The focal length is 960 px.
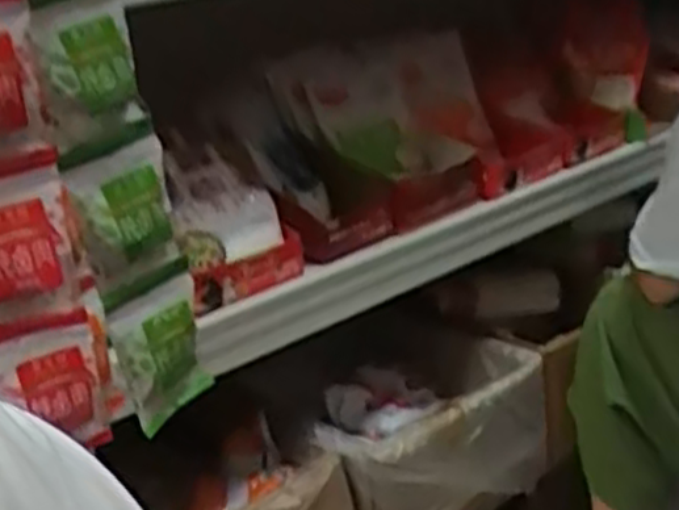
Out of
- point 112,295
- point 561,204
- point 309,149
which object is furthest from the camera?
point 561,204

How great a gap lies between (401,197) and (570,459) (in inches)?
16.74

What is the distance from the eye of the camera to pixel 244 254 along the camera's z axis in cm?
97.8

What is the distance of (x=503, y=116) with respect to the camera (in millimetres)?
1281

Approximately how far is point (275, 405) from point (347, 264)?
21.3cm

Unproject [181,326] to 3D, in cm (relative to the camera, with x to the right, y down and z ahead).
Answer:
(-13.3, 6.0, 81.5)

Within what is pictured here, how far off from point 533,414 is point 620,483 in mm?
135

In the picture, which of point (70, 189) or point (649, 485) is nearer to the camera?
point (70, 189)

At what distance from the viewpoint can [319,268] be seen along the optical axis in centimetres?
109.0

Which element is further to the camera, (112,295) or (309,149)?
(309,149)

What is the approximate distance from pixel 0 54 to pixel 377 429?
2.347 feet

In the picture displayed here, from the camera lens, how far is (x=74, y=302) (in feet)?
2.352

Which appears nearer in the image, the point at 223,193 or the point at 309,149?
the point at 223,193

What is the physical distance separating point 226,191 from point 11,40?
391 mm

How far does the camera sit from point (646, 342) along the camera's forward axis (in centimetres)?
107.4

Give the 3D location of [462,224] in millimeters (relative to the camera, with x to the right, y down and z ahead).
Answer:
(155, -39, 1207)

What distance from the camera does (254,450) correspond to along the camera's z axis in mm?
1166

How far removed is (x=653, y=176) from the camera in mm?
1340

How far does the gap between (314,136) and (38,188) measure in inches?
18.55

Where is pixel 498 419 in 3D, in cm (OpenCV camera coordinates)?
(19.7, 20.5, 119.4)

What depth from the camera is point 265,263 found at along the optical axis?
0.975m

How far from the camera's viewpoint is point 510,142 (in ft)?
4.240

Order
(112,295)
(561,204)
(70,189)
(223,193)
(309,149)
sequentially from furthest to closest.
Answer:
(561,204), (309,149), (223,193), (112,295), (70,189)
